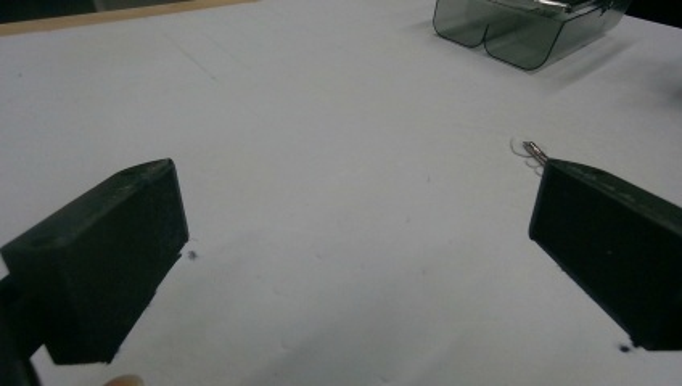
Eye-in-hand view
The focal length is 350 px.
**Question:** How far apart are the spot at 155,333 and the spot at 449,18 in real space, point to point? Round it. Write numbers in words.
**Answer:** thirty-five centimetres

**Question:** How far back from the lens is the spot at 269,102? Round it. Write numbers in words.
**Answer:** twenty-four centimetres

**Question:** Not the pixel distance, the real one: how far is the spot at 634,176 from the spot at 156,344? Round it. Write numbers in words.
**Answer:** twenty-seven centimetres

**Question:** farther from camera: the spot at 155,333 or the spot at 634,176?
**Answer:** the spot at 634,176

